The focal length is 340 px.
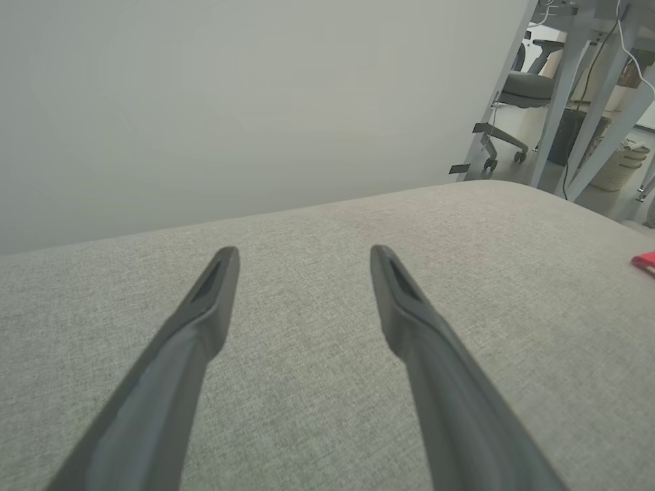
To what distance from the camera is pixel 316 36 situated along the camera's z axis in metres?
0.43

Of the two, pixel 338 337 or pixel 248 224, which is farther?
pixel 248 224

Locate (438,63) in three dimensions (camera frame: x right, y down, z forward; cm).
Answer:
(18.8, -31.2, 57.4)

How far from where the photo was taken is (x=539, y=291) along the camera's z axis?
0.26m

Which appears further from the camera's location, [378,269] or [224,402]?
[224,402]

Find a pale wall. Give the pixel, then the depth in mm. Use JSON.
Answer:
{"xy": [127, 103], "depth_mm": 356}

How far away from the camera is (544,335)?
0.22m

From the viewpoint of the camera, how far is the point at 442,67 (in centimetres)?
58.4

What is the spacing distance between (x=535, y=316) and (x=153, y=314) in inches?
9.35

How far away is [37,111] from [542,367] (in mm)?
492

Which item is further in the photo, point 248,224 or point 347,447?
point 248,224

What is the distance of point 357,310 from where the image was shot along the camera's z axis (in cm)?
20.1

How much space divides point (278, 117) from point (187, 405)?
0.46 metres

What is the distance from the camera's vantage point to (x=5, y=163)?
320mm

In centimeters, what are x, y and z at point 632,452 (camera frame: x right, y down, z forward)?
(13.8, 9.4, 15.9)

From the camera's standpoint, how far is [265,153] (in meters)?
0.49

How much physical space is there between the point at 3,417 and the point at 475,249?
0.32 metres

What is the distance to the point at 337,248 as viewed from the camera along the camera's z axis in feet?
0.85
